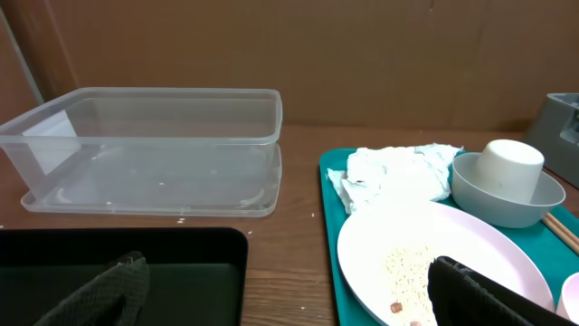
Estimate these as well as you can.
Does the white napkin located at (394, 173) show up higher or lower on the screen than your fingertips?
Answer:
higher
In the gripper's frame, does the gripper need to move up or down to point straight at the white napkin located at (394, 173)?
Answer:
down
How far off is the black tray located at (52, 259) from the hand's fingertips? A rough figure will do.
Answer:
0.30 m
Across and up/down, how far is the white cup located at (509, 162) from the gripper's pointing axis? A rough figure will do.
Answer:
right by 0.25 m, down by 0.07 m
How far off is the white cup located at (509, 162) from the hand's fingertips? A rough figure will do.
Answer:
0.34 m
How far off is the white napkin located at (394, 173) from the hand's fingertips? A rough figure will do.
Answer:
0.32 m
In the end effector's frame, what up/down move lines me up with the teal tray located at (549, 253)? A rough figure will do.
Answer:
down by 0.16 m
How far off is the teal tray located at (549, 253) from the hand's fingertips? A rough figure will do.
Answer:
0.37 m
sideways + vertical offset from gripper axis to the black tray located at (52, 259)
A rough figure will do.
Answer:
left by 0.23 m, down by 0.14 m
